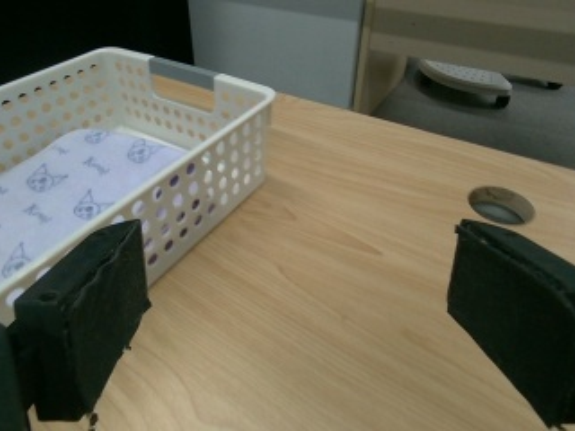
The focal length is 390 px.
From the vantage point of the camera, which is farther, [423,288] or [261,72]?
[261,72]

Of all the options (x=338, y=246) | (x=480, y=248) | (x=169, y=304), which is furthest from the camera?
(x=338, y=246)

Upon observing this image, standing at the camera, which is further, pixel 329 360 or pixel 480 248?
pixel 329 360

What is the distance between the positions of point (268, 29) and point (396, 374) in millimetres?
1371

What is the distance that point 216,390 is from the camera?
0.692ft

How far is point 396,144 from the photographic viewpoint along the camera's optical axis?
0.40 m

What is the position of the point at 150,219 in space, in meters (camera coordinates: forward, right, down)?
(0.229, -0.082, 0.003)

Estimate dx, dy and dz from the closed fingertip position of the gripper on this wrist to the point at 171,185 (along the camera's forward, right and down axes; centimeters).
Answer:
(12.0, -7.2, -2.4)

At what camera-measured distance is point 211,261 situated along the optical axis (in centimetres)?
27.9

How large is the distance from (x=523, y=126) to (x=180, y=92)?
4.961ft

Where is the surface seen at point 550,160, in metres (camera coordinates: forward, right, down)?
(1.374, 0.891, -0.186)

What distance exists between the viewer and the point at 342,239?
0.972 ft

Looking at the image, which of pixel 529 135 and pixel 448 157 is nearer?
pixel 448 157

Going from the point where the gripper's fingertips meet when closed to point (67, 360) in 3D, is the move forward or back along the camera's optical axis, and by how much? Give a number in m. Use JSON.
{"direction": "back", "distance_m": 0.052}

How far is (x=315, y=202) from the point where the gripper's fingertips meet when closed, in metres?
0.22

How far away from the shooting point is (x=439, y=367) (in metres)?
0.22

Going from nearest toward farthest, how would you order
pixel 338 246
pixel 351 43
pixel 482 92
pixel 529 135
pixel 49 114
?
pixel 338 246
pixel 49 114
pixel 351 43
pixel 529 135
pixel 482 92

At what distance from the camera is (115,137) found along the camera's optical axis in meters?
0.32

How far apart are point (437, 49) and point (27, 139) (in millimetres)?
1215

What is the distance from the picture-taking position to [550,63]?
1124 mm

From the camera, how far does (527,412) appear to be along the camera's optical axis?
0.681 feet

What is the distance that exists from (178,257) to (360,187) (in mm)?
165

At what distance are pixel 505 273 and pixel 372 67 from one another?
4.854 ft

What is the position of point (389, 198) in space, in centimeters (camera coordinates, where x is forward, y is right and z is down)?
(33.4, 8.5, -1.4)

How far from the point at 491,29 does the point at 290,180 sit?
1094mm

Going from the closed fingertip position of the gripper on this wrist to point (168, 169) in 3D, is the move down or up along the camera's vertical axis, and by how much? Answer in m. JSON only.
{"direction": "up", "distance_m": 0.033}

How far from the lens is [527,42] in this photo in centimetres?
111.8
